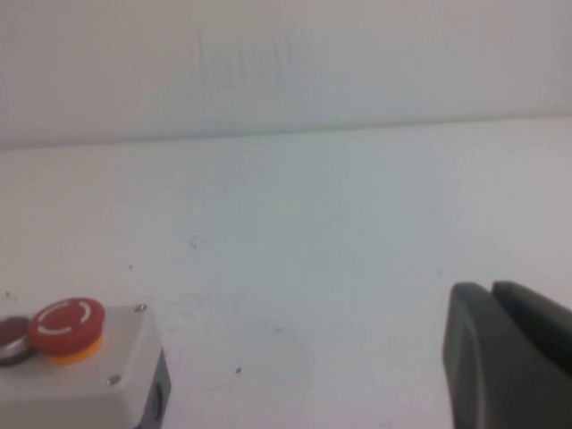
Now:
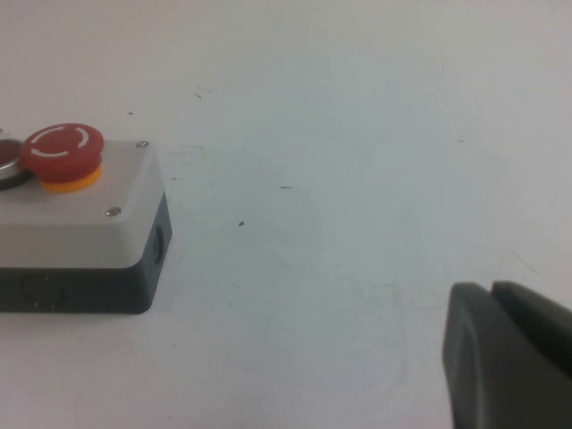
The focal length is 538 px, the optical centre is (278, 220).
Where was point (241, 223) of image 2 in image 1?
[238, 370]
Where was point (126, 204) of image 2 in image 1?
[126, 370]
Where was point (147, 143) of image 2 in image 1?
[144, 306]
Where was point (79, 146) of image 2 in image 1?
[82, 320]
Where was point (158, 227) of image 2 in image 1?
[157, 385]
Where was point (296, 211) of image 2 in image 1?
[289, 353]
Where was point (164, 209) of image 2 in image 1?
[162, 365]
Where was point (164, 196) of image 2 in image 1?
[161, 352]
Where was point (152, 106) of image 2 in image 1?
[150, 259]
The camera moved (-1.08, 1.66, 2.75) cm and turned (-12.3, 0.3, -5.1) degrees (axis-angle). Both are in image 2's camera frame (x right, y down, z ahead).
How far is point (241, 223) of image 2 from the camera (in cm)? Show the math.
Match in image 1: (238, 370)
Lens distortion: small
Corrected for the turn = (238, 370) rotated by (12.3, -0.3, 5.1) degrees = (229, 247)
Parallax in y = 247 − 223 = 24 px
Pixels from centre = 247 − 220 = 27 px
Depth = (focal length × move down − pixels from centre × move ahead) / parallax = (538 × 1.66 − 27 × 2.75) / 24 = (893.08 − 74.25) / 24 = 818.83 / 24 = 34.1 cm
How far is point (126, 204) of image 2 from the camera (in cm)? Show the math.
Match in image 1: (126, 370)
Lens distortion: small
Corrected for the turn = (126, 370) rotated by (12.3, -0.3, 5.1) degrees = (121, 237)
Parallax in y = 237 − 204 = 33 px
Pixels from centre = 237 − 220 = 17 px
Depth = (focal length × move down − pixels from centre × move ahead) / parallax = (538 × 1.66 − 17 × 2.75) / 33 = (893.08 − 46.75) / 33 = 846.33 / 33 = 25.6 cm
